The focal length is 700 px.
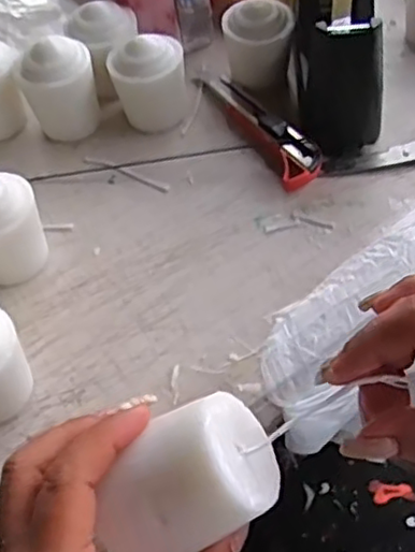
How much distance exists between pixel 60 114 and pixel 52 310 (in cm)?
16.9

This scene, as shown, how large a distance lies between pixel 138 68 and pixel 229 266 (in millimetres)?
167

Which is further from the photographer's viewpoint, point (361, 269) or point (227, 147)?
point (227, 147)

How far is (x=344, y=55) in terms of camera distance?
0.470 m

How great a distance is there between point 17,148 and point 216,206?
0.178 m

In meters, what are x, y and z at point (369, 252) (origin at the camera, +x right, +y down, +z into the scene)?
(0.109, -0.016, 0.466)

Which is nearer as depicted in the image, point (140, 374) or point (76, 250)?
point (140, 374)

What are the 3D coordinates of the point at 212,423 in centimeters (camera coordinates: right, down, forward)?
(0.2, 5.4, 25.6)

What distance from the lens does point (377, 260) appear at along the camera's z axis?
463mm

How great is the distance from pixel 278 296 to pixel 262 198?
0.091 meters

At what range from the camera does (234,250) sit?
481mm

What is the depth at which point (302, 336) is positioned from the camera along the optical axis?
434mm

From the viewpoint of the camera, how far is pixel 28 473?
0.845 feet

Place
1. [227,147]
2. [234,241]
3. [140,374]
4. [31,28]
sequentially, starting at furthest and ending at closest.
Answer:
[31,28], [227,147], [234,241], [140,374]

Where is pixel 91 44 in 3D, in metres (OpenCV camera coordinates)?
(-0.090, -0.182, 0.554)

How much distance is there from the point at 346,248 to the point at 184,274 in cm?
11.2

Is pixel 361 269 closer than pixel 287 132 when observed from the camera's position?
Yes

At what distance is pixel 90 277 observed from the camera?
18.93 inches

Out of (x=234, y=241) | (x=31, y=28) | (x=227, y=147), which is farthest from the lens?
(x=31, y=28)

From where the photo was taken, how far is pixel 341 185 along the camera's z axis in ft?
1.677

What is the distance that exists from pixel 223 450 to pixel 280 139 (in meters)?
0.320

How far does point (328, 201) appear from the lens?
501 millimetres

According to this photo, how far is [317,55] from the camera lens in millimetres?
470
